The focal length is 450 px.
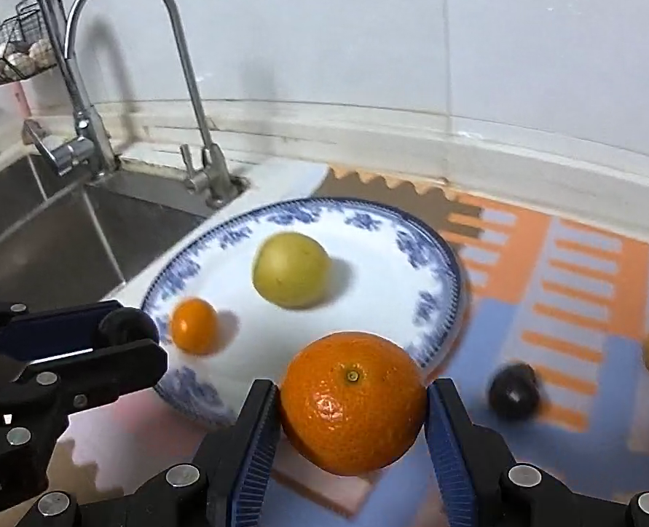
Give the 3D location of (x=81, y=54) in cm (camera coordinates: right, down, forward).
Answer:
(-42.6, -36.1, 63.5)

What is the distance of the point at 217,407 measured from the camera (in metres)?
0.23

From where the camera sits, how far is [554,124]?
31.7 centimetres

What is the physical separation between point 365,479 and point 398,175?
0.28m

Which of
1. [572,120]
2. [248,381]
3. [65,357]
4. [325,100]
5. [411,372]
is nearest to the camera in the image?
[411,372]

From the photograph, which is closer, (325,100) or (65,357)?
(65,357)

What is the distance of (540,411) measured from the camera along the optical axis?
204 millimetres

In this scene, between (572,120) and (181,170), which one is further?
(181,170)

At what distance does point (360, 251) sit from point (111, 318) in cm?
20.0

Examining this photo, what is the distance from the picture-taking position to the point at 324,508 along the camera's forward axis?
18.5 centimetres

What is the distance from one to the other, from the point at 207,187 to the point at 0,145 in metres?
0.83

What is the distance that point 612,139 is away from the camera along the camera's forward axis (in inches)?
11.51

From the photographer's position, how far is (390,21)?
1.129ft

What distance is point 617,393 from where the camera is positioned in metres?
0.20

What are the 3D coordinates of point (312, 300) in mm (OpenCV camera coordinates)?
(-8, 23, 282)

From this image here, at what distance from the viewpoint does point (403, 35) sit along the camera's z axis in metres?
0.35

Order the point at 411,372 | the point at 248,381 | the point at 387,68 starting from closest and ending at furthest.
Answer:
the point at 411,372
the point at 248,381
the point at 387,68

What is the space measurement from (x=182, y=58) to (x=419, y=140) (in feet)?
0.77

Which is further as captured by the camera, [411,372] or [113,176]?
[113,176]

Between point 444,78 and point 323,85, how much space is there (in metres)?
0.13

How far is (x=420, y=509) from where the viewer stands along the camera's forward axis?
0.18m

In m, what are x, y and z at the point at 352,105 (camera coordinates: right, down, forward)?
(0.026, -0.156, 0.423)

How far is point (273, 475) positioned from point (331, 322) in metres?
0.10
